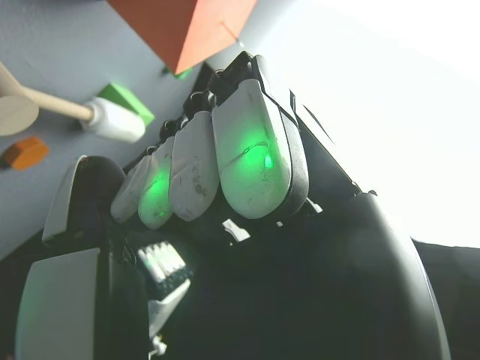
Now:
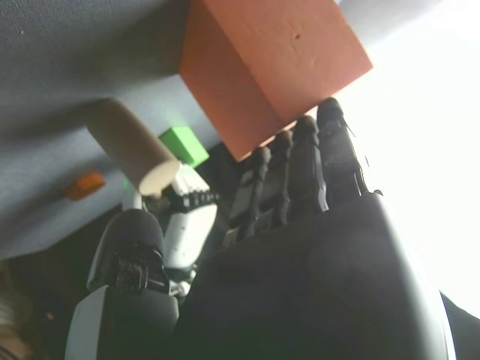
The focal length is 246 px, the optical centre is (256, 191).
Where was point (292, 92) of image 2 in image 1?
out of view
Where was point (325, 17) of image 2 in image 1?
out of view
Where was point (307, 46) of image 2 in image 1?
out of view
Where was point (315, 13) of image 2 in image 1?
out of view
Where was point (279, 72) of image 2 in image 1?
out of view
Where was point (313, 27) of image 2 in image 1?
out of view
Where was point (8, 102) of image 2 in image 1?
out of view
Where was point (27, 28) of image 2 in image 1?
out of view
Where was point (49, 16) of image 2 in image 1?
out of view
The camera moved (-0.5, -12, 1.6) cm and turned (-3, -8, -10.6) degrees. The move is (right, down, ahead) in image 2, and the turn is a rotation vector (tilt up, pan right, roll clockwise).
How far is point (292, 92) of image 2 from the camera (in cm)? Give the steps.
Same point in image 1: out of view, so can't triangulate
Depth by eye ~ 16.3 cm
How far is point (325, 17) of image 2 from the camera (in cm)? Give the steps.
Same point in image 1: out of view, so can't triangulate
Depth by eye ~ 17.8 cm
